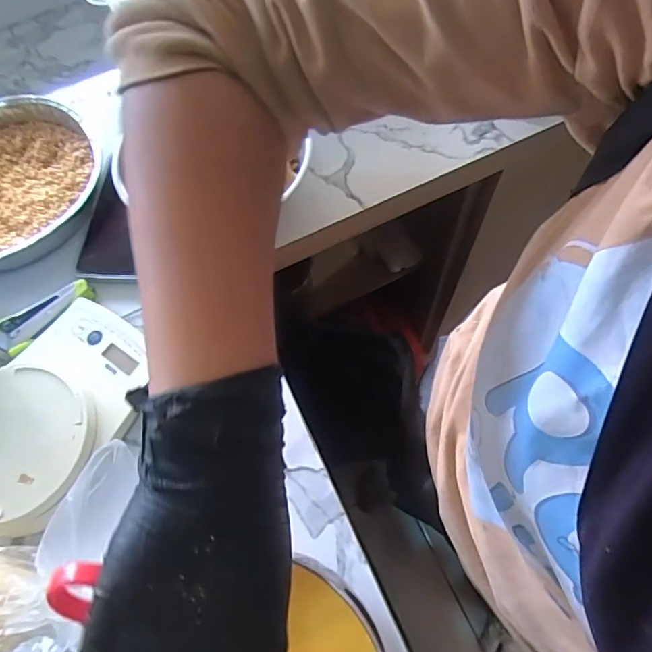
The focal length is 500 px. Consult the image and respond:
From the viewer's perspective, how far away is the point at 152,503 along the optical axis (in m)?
0.186

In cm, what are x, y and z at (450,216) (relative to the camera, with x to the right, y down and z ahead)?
(21.2, -18.9, 84.8)

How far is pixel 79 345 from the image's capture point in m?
0.455

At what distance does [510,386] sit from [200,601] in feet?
0.467

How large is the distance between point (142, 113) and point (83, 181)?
385 mm

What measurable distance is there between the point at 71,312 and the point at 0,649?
10.05 inches

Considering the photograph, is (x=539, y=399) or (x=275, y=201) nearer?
(x=539, y=399)

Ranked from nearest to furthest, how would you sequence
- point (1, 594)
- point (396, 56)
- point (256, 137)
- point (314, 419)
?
1. point (396, 56)
2. point (256, 137)
3. point (1, 594)
4. point (314, 419)

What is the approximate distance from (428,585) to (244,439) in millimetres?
1121

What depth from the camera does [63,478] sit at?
15.54 inches

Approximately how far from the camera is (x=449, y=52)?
16.7 centimetres

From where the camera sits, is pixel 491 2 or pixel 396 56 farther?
pixel 396 56

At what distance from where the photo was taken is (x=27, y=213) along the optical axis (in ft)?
1.684

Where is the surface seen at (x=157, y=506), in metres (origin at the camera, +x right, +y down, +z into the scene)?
(-0.061, 0.064, 0.185)

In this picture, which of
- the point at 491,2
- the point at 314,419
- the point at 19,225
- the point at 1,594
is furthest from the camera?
the point at 314,419

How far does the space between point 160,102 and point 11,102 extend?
0.485 m

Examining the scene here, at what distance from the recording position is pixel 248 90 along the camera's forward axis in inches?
7.99

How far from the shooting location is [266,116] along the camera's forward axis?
0.213 m

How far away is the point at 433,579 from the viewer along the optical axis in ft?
3.791

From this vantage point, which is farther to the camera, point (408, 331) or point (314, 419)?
point (408, 331)

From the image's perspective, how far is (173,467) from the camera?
0.604 feet

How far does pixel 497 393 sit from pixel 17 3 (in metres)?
0.786

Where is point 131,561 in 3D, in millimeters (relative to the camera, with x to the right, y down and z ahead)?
(-68, 81, 181)
